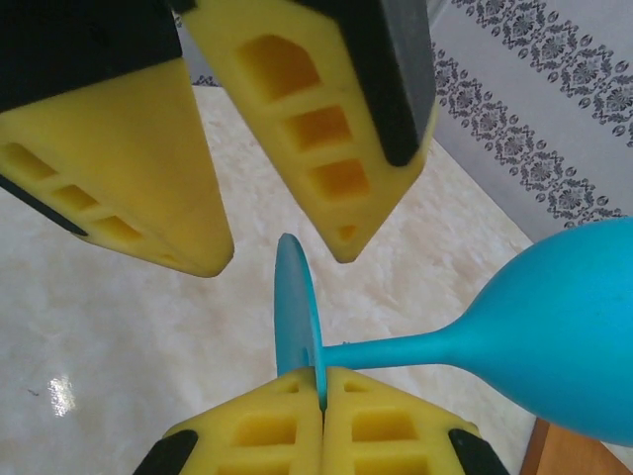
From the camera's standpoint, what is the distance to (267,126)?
62 mm

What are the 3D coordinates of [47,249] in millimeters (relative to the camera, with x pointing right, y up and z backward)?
(-191, -6, -273)

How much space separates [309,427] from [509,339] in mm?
77

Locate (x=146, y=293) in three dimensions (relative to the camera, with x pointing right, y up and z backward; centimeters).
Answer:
(-12.4, -3.8, -28.4)

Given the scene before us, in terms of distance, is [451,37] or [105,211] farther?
[451,37]

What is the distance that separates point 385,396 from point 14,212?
0.315m

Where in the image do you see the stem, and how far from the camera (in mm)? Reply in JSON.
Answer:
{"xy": [396, 348], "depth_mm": 116}

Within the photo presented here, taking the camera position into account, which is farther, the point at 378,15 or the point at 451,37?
the point at 451,37

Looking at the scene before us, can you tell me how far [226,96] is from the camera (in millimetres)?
493

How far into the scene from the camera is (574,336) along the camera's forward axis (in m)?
0.108

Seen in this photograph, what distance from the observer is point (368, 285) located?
38.7cm

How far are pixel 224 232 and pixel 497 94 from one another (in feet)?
2.138

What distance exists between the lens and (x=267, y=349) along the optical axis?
0.973 ft

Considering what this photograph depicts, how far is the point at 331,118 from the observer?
0.064 metres

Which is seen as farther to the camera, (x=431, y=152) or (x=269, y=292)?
(x=431, y=152)

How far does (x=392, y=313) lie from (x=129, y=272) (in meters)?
0.234

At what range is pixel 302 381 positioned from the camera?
3.26 inches

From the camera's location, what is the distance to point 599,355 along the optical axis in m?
0.106
